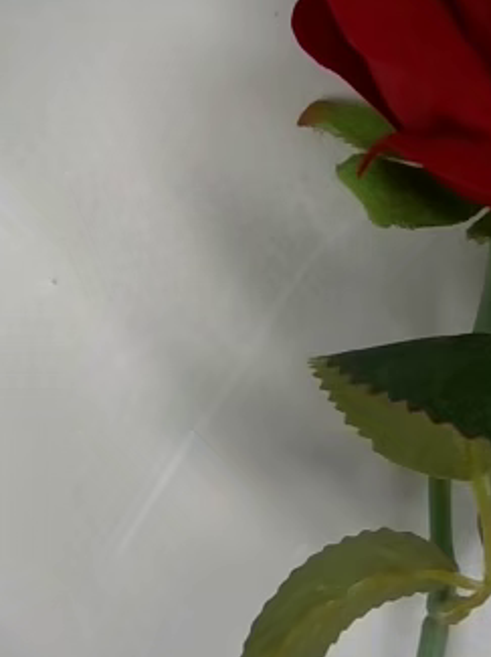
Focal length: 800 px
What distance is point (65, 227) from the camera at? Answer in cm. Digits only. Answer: 15.7
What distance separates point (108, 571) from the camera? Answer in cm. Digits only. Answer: 18.0
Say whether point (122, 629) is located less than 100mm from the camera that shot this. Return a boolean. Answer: False
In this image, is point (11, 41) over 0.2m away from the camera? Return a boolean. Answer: False
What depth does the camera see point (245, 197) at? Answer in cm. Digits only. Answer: 15.1
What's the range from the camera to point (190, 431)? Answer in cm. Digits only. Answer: 16.7
